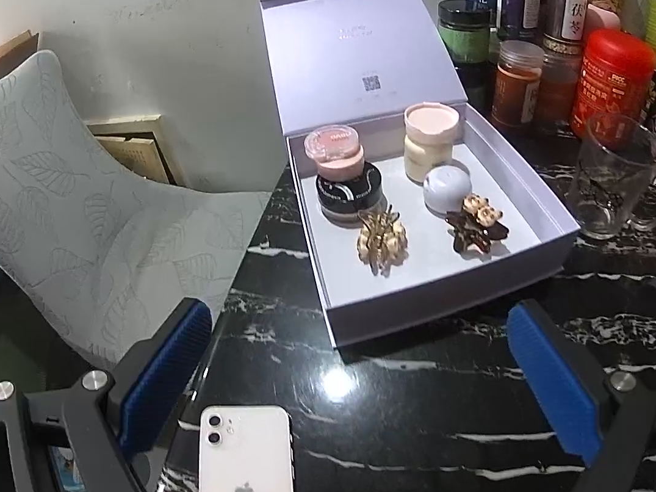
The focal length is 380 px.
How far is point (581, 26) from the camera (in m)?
0.41
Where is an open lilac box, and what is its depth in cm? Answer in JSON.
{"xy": [439, 296], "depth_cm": 27.7}
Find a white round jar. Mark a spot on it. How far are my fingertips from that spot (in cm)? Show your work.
Where the fingertips would meet: at (361, 288), depth ≈ 13.1 cm
White round jar: at (448, 191), depth ≈ 36.4 cm
Ahead = object depth − fingertip depth = 36.4 − 13.1 = 23.3 cm
Right of the fingertips ≈ 8.6 cm
Down from the fingertips ≈ -3.4 cm
Total distance = √(ahead² + right² + down²) = √(23.3² + 8.6² + (-3.4)²) = 25.1 cm
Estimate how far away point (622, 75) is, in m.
0.37
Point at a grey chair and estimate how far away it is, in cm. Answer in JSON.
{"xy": [56, 179], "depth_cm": 59.2}
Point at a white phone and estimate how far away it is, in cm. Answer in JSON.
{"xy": [248, 490], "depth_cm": 19.1}
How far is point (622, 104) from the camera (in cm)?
39.0
